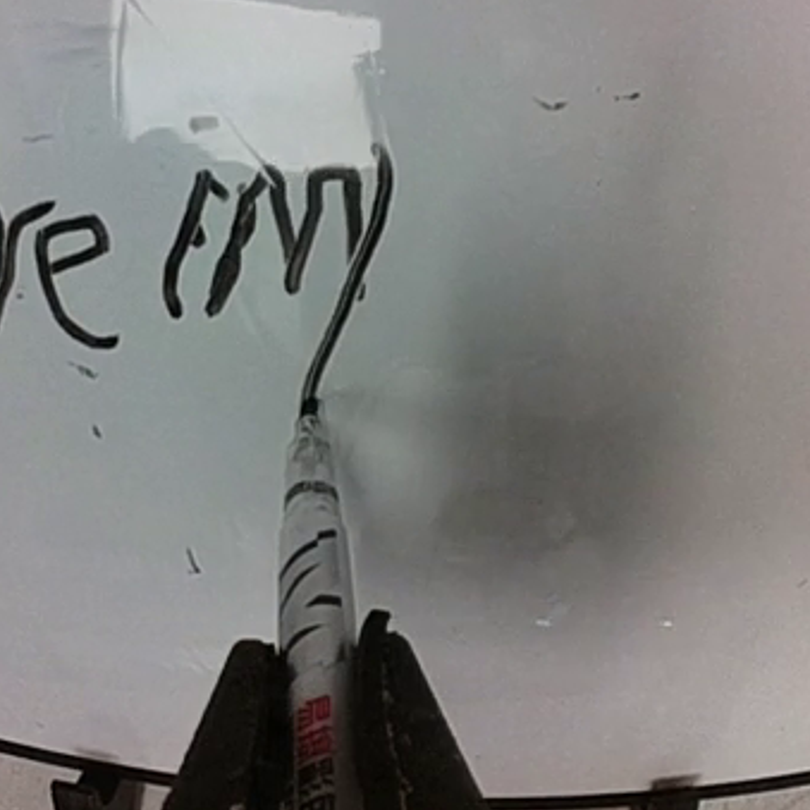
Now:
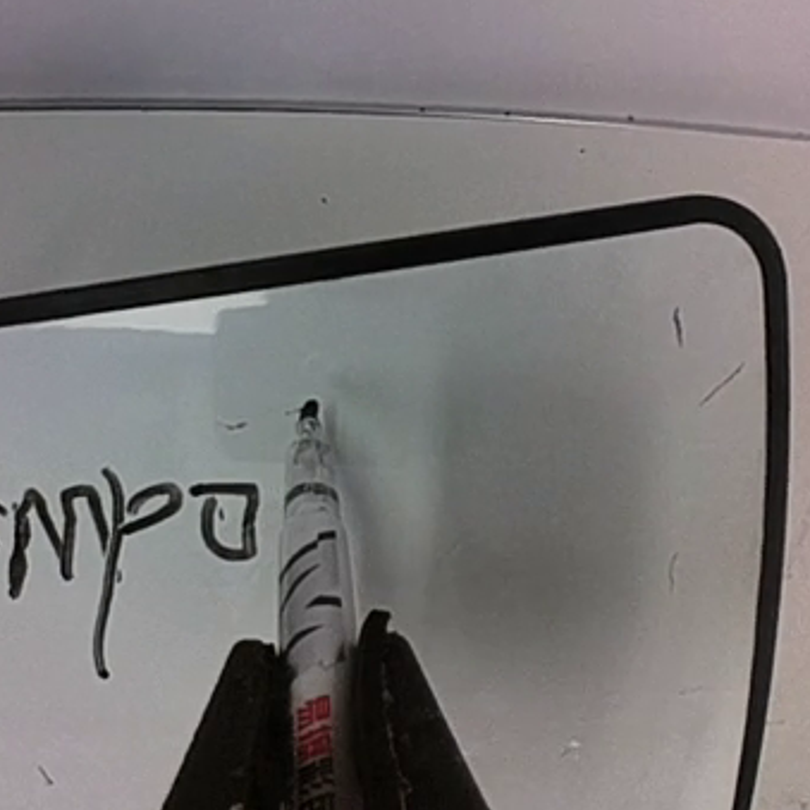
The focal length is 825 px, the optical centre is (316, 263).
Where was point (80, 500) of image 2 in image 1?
[332, 185]
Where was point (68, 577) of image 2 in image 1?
[292, 288]
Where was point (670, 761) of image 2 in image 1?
out of view
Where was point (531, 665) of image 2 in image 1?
[801, 464]
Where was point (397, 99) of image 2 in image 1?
out of view
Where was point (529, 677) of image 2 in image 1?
[794, 478]
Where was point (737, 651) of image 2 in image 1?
out of view
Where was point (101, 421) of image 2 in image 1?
[382, 81]
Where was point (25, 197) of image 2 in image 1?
out of view
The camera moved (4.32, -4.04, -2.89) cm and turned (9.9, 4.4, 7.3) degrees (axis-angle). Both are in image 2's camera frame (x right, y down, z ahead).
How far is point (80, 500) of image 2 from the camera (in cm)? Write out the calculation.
In image 1: (332, 185)
Lens distortion: too large to triangulate
Depth ≈ 17.0 cm
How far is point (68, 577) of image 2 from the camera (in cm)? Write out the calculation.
In image 1: (292, 288)
Lens distortion: too large to triangulate
Depth ≈ 17.3 cm
